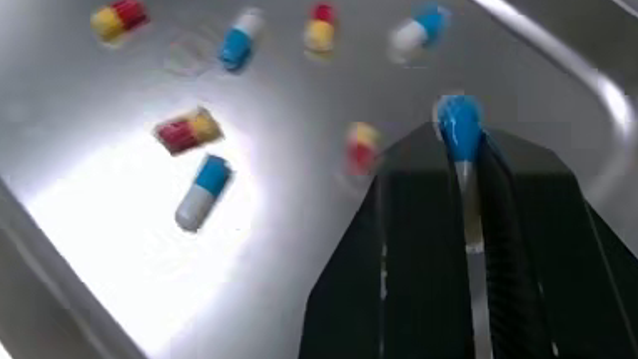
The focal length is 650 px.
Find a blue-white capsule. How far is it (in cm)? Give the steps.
Location: (212, 177)
Edges: (184, 227), (222, 159)
Apparent span = √((222 − 184)² + (227 − 159)²) = 78 px
Real span ≈ 2.3 cm
Depth = focal length × real span ÷ apparent span = 650 × 2.3 ÷ 78 = 19.2 cm
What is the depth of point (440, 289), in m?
0.063
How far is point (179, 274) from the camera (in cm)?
19.0
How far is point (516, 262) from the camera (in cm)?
7.1
